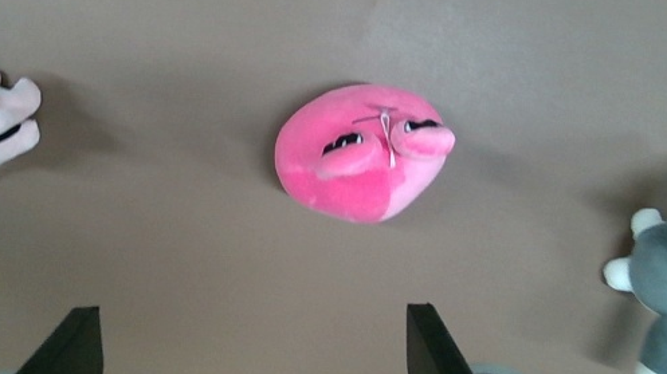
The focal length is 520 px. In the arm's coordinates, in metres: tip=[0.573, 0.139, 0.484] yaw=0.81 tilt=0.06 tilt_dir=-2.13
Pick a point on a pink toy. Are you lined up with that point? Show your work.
Pink toy: at (364, 148)
Spot straight below the gripper: (298, 130)
Offset right in the picture ≈ 0.062 m
Offset up in the picture ≈ -0.001 m
Picture right, in the arm's axes = (cos(yaw), sin(yaw)) = (cos(0.81), sin(0.81)) = (0.689, 0.724)
Picture up, in the arm's axes = (-sin(yaw), cos(yaw)) = (-0.724, 0.689)
Move = offset right × picture right + offset up × picture up = 0.062 × (0.689, 0.724) + (-0.001) × (-0.724, 0.689) = (0.043, 0.044) m
New position = tip + move = (0.573, 0.139) + (0.043, 0.044) = (0.616, 0.183) m
Length of the move = √(0.043² + 0.044²) = 0.062 m
Lined up (within 0.02 m)? 0.062 ≥ 0.02, so no
